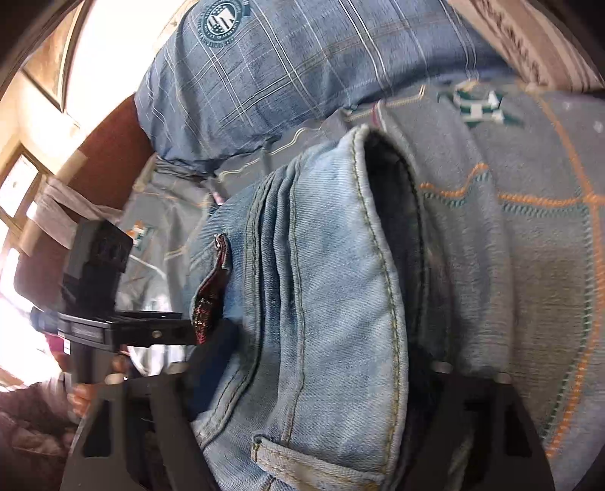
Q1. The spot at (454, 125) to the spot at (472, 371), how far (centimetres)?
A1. Looks like 21.8 centimetres.

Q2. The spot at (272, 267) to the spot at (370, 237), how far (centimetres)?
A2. Looks like 4.4 centimetres.

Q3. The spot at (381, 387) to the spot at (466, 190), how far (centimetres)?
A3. Looks like 14.8 centimetres.

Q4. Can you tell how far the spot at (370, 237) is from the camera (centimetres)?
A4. The depth is 7.5 centimetres.

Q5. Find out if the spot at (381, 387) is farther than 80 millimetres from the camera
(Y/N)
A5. N

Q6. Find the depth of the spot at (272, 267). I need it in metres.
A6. Approximately 0.099 metres.

